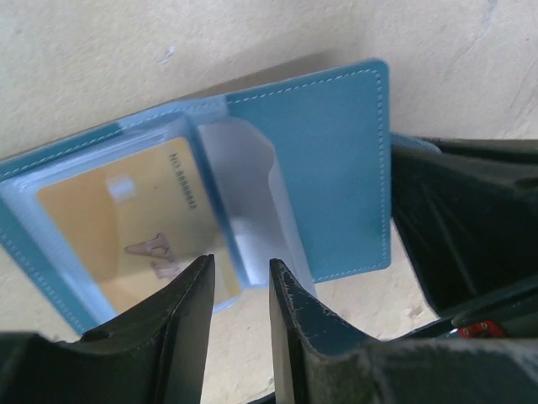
In the photo, the gold-tan card is found to the left of the gripper.
